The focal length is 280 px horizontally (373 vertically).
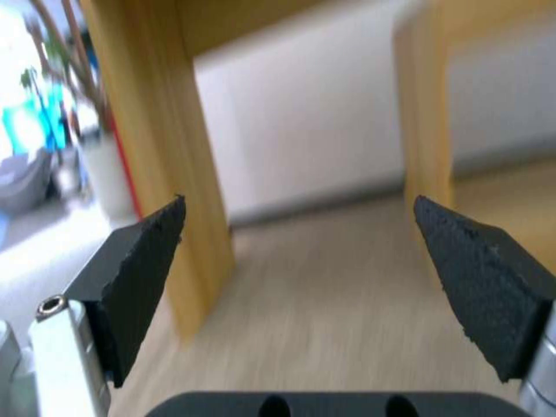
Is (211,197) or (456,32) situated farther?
(211,197)

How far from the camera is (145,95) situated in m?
0.69

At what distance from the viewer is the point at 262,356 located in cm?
67.0

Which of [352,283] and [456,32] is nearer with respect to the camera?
[456,32]

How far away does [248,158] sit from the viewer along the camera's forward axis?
1.24m

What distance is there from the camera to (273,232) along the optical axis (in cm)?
127.9

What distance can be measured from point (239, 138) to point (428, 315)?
0.89 meters

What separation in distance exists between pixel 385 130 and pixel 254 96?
547 millimetres

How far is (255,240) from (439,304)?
0.82 m

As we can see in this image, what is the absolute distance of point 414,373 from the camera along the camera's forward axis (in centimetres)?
52.3

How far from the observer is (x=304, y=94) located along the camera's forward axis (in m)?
1.15

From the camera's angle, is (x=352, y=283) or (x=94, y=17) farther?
(x=352, y=283)

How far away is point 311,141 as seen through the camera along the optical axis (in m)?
1.18

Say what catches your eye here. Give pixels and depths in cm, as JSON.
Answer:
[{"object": "blurred desk leg", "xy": [156, 144], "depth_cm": 71.3}]

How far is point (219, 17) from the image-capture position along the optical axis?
2.631 ft

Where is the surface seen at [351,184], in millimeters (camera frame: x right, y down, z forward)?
(308, -77, 1174)

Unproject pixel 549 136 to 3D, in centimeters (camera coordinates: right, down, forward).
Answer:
(94.9, -19.0, 96.7)

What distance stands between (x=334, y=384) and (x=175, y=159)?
1.933ft
